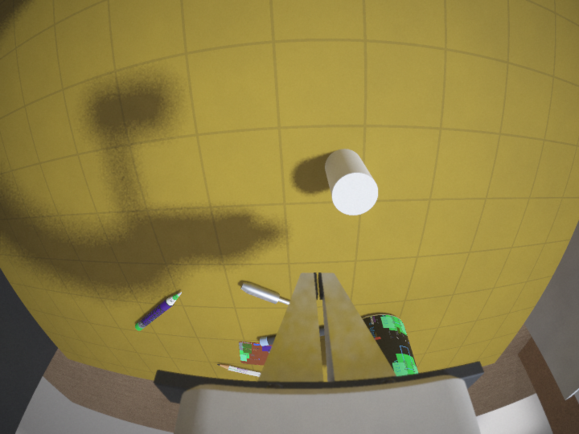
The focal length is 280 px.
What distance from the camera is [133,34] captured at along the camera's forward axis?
151 mm

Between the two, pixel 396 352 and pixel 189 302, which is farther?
pixel 189 302

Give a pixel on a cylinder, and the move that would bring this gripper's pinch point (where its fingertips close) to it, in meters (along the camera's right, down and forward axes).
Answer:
(350, 182), offset (0.021, -0.048, 0.024)

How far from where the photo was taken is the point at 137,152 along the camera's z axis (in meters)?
0.198

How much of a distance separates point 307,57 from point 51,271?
380mm

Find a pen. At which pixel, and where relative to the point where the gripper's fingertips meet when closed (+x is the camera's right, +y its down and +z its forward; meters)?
(157, 312), offset (-0.159, 0.077, 0.144)

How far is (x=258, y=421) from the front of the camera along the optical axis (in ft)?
0.197

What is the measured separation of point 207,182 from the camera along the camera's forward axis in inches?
8.29

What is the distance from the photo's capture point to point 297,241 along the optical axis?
9.32 inches

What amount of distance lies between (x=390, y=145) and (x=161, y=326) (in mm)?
319

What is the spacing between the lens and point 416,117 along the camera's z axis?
18.1cm

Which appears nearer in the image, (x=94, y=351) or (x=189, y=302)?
(x=189, y=302)

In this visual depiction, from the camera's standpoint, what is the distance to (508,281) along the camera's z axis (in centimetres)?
26.4

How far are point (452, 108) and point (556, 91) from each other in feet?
0.400

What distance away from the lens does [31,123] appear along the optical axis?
0.179m

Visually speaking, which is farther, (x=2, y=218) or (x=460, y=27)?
(x=2, y=218)

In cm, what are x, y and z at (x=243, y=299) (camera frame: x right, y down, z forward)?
(-4.6, 8.3, 27.5)

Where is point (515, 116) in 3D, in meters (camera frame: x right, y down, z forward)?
(0.184, -0.083, 0.171)

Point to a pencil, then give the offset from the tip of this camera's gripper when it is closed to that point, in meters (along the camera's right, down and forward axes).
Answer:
[241,370], offset (-0.078, 0.178, 0.207)

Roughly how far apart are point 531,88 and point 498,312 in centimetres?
28.0

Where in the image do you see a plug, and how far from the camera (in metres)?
(262, 292), 0.257 metres
